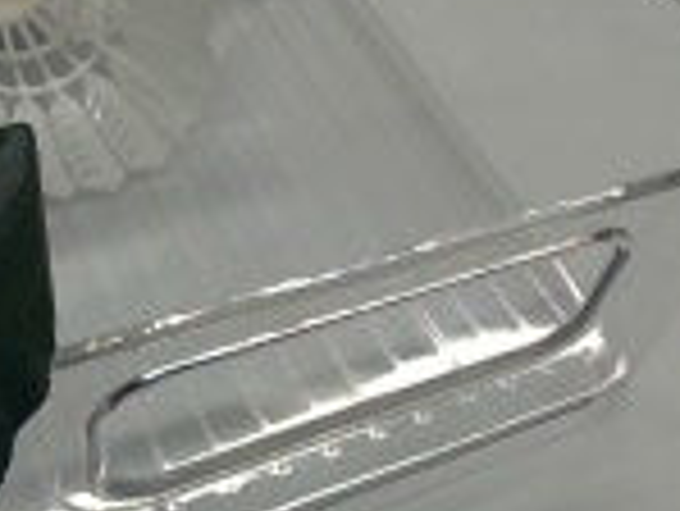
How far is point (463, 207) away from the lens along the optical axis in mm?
244

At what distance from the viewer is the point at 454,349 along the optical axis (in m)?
0.22

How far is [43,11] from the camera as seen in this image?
23.5 centimetres

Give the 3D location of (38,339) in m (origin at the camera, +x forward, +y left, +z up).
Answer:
(0.098, 0.030, -0.008)

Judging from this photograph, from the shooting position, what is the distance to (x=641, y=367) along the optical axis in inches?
8.66

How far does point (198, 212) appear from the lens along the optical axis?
230 mm

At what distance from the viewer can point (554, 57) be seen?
0.29m

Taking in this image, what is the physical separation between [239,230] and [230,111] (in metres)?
0.04

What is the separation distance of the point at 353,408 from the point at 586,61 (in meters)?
0.14

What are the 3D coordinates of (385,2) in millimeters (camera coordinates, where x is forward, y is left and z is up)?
(293, -14, 75)

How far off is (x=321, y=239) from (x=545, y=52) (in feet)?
0.34

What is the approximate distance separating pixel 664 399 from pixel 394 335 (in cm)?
6.0

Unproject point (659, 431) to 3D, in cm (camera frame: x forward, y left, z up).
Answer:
(21.1, -6.8, -3.7)

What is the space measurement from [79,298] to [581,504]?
0.11m

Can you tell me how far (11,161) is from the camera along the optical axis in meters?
0.10

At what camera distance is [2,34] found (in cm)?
23.5

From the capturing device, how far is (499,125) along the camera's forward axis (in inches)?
10.42

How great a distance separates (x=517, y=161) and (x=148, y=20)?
100 millimetres
